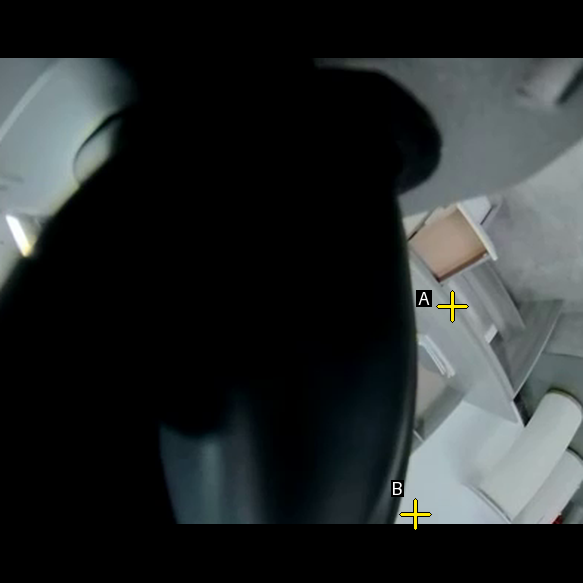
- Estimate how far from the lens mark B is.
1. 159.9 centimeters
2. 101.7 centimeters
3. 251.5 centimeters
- 2
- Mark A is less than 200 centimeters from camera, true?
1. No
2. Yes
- 2
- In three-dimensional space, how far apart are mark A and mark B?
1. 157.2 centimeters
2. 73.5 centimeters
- 1
